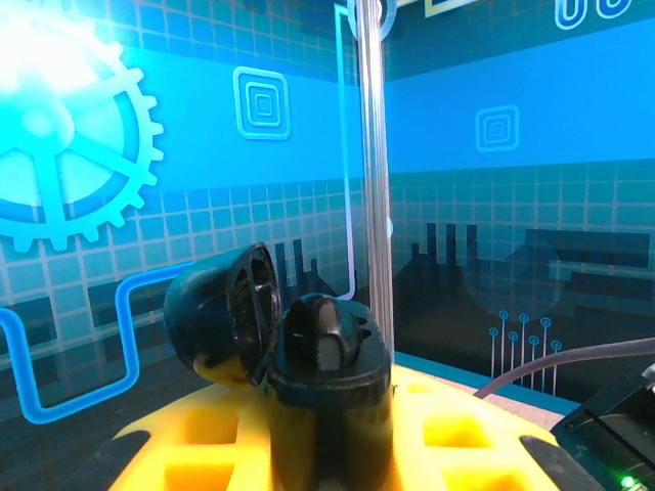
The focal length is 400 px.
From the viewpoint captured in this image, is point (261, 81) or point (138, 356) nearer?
point (138, 356)

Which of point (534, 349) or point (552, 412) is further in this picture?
point (534, 349)

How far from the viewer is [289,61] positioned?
71.1 centimetres

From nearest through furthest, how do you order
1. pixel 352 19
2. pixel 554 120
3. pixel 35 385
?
1. pixel 35 385
2. pixel 554 120
3. pixel 352 19

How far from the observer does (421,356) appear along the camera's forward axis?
2.948 ft

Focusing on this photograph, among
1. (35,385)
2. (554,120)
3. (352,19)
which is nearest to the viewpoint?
(35,385)

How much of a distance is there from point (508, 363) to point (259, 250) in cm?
80.1

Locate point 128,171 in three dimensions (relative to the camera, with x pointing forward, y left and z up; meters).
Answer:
(0.525, 0.264, 0.097)

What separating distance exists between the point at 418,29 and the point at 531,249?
472mm

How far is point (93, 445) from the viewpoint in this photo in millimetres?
508

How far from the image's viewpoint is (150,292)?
555 millimetres

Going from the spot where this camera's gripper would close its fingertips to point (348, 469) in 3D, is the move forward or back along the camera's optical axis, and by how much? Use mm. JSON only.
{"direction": "back", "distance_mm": 34}

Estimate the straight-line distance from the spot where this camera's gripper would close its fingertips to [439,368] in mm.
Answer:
826

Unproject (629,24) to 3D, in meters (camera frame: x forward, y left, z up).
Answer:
(0.559, -0.427, 0.312)

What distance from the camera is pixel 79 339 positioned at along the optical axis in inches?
19.31

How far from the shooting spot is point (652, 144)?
56.4 centimetres

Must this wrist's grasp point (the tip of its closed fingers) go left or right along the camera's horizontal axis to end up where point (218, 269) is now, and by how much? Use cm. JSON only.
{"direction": "left", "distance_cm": 2.1}

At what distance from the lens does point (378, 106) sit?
2.770 ft

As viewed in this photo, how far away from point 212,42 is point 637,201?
0.680m

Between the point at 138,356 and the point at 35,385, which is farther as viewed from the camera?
the point at 138,356

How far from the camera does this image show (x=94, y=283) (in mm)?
501

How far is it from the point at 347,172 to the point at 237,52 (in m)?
0.317

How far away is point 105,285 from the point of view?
0.511 meters

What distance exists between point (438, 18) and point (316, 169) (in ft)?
1.187

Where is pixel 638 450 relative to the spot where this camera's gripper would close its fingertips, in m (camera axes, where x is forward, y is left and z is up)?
(0.067, -0.125, -0.049)

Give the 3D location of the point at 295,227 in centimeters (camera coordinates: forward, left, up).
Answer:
(74.3, 6.0, 3.2)

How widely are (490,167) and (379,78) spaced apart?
30.2cm
